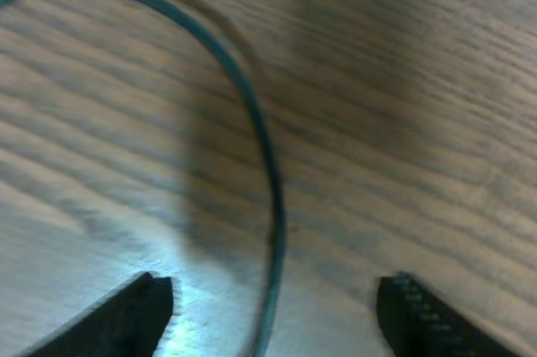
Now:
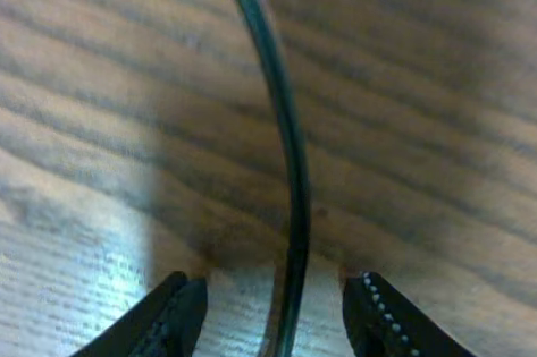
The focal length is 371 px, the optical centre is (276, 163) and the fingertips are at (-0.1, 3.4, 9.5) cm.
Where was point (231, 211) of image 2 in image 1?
[233, 228]
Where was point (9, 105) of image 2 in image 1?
[88, 155]
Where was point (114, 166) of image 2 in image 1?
[155, 196]
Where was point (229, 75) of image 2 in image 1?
[234, 138]
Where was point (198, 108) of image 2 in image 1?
[213, 159]
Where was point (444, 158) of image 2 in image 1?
[375, 194]
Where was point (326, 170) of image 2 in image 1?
[297, 201]
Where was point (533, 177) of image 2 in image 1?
[432, 207]
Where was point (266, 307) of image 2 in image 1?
[255, 294]
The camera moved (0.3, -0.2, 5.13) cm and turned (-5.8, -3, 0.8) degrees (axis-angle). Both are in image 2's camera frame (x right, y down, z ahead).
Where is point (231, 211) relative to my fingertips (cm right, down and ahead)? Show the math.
Match in image 1: (233, 228)
Lens distortion: small
Without the rotation = (233, 228) rotated by (5.8, 3, -0.8) degrees = (254, 190)
Shift in x = 254 - 231 = 23 px
Pixels from centre = 254 - 276 = -22 px
Depth = (focal length × move right - pixels from centre × move ahead) / shift = (371 × 0.3 - (-22) × 5.13) / 23 = (111.3 - (-112.86)) / 23 = 224.16 / 23 = 9.7 cm
Right of the camera = (x - centre x) × depth / focal length = (231 - 276) × 9.7 / 371 = -1.2 cm
Down from the camera = (y - centre y) × depth / focal length = (211 - 163) × 9.7 / 371 = 1.3 cm
Offset = (right, down, depth) - fingertips = (-1.2, 1.3, 9.7) - (-0.1, 3.4, 9.5) = (-1.1, -2.1, 0.2) cm
Between the fingers? maybe
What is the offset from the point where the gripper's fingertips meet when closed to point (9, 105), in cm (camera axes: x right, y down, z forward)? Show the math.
Match in image 1: (88, 155)
Lens distortion: small
Without the rotation = (88, 155) rotated by (5.8, 3, -0.8) degrees = (110, 120)
Shift in x = 110 - 9 = 101 px
Pixels from centre = 110 - 276 = -166 px
Depth = (focal length × move right - pixels from centre × move ahead) / shift = (371 × 0.3 - (-166) × 5.13) / 101 = (111.3 - (-851.58)) / 101 = 962.88 / 101 = 9.5 cm
Right of the camera = (x - centre x) × depth / focal length = (9 - 276) × 9.5 / 371 = -6.8 cm
Down from the camera = (y - centre y) × depth / focal length = (105 - 163) × 9.5 / 371 = -1.5 cm
Offset = (right, down, depth) - fingertips = (-6.8, -1.5, 9.5) - (-0.1, 3.4, 9.5) = (-6.7, -4.9, 0.0) cm
Between the fingers? no
